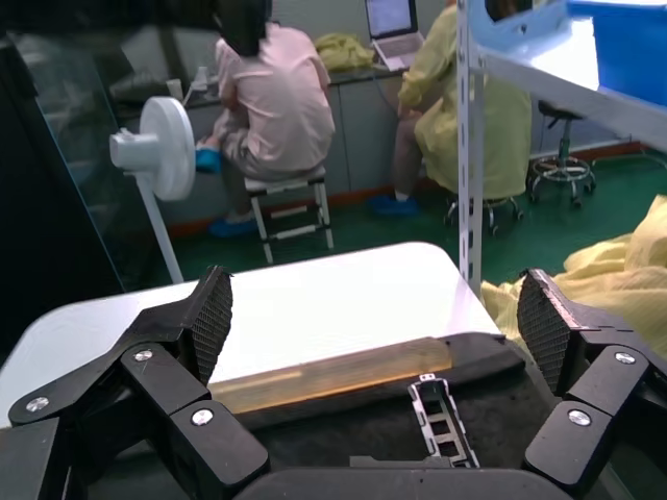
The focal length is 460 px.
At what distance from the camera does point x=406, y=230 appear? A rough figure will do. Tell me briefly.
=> About 8 feet from the camera.
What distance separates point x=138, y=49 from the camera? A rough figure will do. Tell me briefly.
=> Point x=138, y=49 sits about 9 feet away.
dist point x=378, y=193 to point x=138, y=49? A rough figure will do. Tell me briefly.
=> ~5 feet
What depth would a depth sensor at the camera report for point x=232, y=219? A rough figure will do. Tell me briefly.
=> About 8 feet from the camera.
